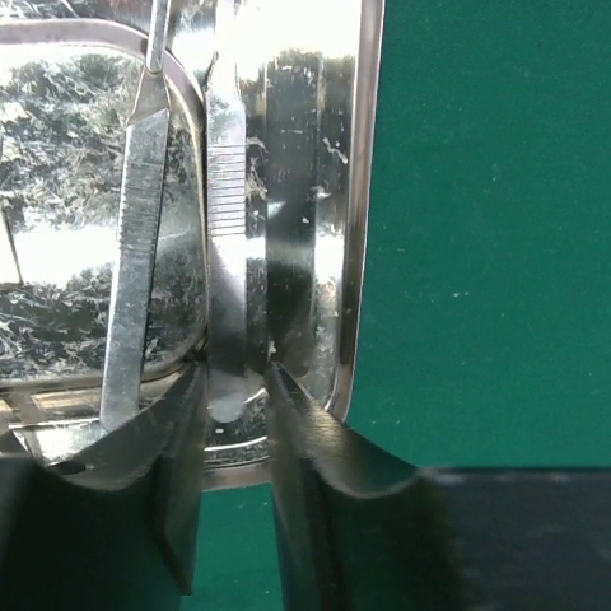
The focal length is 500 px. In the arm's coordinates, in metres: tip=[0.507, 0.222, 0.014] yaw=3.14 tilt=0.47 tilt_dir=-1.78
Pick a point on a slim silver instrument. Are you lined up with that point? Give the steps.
Slim silver instrument: at (147, 127)
Spot straight below the gripper: (233, 373)
Offset right in the image ≈ -0.020 m
Offset up in the image ≈ 0.069 m
Image right, in the arm's axes = (cos(yaw), sin(yaw)) = (cos(3.14), sin(3.14)) = (-1.000, 0.002)
Image up, in the arm's axes = (-sin(yaw), cos(yaw)) = (-0.002, -1.000)
Move = offset right × image right + offset up × image up = -0.020 × (-1.000, 0.002) + 0.069 × (-0.002, -1.000) = (0.020, -0.069) m
Target = tip + move = (0.507, 0.222) + (0.020, -0.069) = (0.527, 0.153) m
Length of the move = √(0.020² + (-0.069)²) = 0.072 m
Lined up (within 0.02 m)? 0.072 ≥ 0.02, so no
